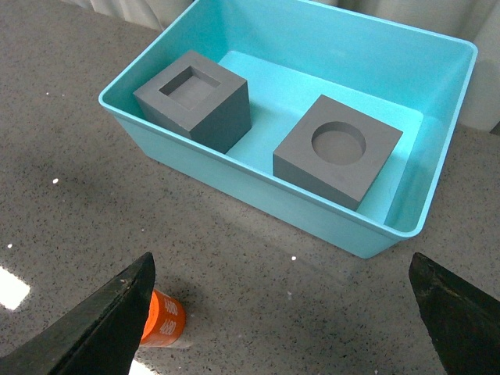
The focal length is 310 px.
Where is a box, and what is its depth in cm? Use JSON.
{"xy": [298, 50], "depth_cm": 42.2}
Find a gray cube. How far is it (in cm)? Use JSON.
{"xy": [197, 99], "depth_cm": 34.7}
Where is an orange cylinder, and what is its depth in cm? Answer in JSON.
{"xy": [164, 327], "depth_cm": 24.9}
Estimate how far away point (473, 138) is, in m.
0.383
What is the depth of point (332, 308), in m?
0.300
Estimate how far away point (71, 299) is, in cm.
32.0
